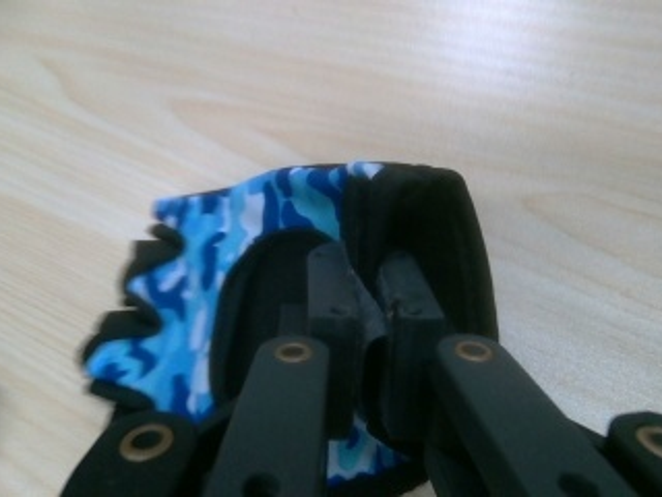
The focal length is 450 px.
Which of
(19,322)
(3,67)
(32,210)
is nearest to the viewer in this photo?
(19,322)

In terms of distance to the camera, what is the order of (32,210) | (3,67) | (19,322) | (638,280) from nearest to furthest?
(638,280), (19,322), (32,210), (3,67)

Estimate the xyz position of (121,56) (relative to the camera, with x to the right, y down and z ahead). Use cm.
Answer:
(-10.3, -9.4, 21.6)

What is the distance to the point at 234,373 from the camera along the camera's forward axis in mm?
109

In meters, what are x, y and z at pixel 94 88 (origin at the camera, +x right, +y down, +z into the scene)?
(-0.113, -0.076, 0.209)

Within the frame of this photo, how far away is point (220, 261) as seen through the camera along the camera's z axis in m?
0.13

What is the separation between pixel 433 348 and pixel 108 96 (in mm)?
197

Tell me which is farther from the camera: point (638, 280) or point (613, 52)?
point (613, 52)

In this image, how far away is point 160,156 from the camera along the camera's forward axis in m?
0.18

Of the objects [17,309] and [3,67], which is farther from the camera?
[3,67]

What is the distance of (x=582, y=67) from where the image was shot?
17.5 centimetres

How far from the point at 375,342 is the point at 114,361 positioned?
0.09 metres

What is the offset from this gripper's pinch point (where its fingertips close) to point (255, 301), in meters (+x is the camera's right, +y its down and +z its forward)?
(-0.024, 0.007, 0.004)

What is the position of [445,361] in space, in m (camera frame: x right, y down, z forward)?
(0.017, 0.017, 0.069)

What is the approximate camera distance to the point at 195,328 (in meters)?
0.12

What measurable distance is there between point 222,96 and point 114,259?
0.08 meters

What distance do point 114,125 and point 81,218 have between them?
48 millimetres

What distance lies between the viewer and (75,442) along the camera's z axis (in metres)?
0.14

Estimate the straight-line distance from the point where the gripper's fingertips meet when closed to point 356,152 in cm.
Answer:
7.3

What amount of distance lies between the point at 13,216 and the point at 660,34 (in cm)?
26.8

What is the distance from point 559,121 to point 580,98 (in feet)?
0.04

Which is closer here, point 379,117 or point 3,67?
point 379,117

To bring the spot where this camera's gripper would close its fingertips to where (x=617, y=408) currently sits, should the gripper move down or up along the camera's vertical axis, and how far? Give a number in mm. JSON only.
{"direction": "down", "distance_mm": 37}

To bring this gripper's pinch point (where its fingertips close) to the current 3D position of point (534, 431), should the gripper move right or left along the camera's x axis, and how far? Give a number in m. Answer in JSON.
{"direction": "right", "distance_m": 0.020}

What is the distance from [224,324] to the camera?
0.375 ft

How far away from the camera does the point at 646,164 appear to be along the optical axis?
0.504ft

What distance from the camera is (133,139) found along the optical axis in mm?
190
